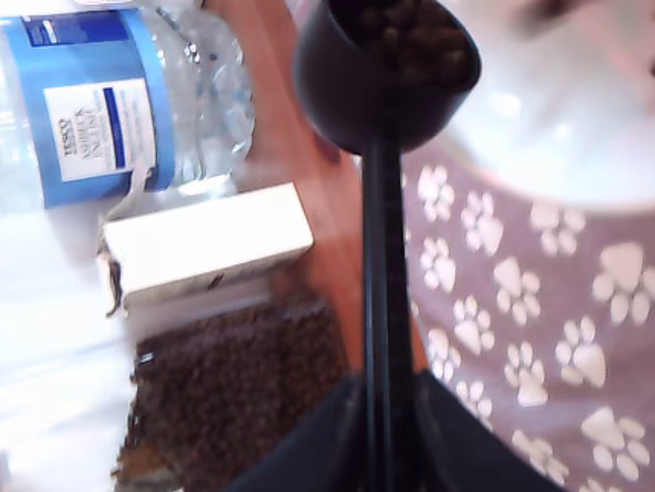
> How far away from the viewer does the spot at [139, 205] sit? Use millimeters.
563 millimeters
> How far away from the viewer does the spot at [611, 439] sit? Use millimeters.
291 millimeters
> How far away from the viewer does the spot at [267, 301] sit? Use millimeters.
543 millimeters
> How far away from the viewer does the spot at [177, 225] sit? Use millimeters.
507 millimeters
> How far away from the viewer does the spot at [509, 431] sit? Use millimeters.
350 millimeters
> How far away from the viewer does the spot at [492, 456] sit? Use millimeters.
94 millimeters
